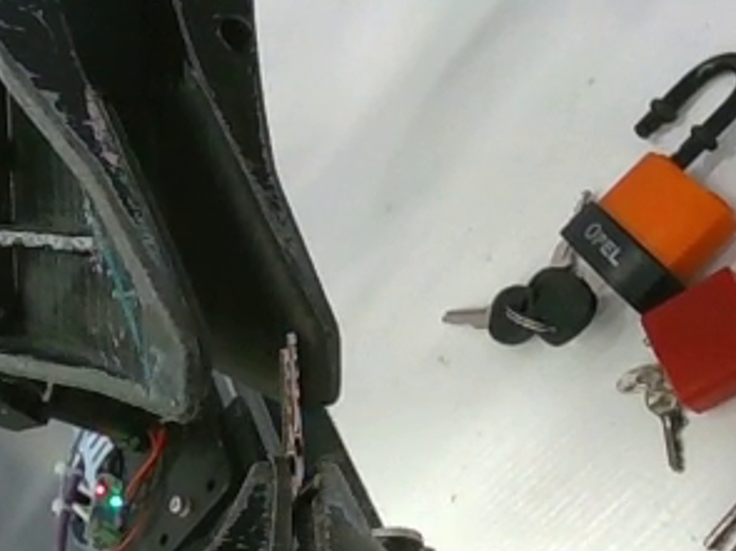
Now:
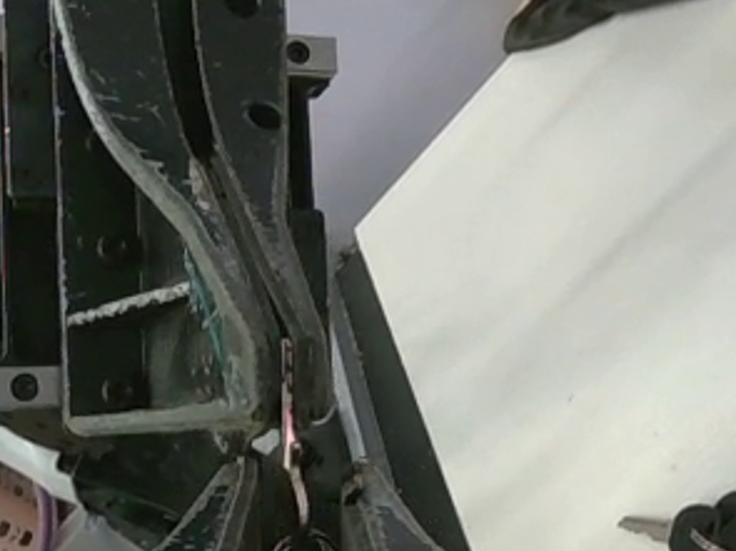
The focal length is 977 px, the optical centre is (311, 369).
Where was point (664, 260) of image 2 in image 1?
[467, 60]
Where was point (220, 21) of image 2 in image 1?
moved
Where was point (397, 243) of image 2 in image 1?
hidden
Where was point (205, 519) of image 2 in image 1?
on the gripper
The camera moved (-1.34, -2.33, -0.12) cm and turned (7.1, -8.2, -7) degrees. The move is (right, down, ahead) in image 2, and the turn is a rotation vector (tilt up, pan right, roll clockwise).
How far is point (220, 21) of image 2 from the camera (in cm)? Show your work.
Same point in image 1: it moved, so can't triangulate
Depth ~ 20.7 cm
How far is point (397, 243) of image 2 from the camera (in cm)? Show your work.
Same point in image 1: hidden, so can't triangulate
Depth ~ 66.0 cm
